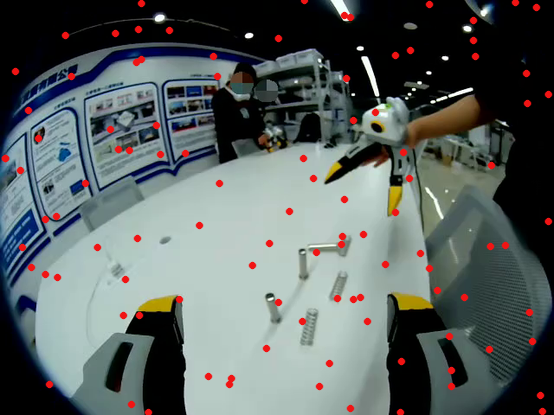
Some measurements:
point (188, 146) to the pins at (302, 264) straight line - 2390 mm
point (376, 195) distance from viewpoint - 543 mm
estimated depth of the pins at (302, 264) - 274 mm
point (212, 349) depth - 183 mm
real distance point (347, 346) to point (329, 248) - 201 mm
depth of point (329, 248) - 350 mm
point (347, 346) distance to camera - 174 mm
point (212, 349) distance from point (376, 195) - 593 mm
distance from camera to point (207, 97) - 2084 mm
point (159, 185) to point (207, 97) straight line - 1389 mm
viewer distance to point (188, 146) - 2072 mm
